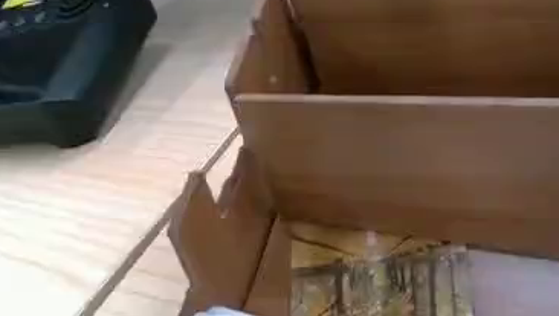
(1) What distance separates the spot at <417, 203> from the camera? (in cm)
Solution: 19.6 centimeters
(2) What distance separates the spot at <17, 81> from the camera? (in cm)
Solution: 40.8 centimeters
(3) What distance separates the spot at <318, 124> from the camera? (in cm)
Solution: 19.1 centimeters
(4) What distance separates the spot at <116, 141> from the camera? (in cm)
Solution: 39.5 centimeters
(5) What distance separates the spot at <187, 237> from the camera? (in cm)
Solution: 19.0 centimeters
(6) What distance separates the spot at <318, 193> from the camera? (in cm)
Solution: 21.0 centimeters
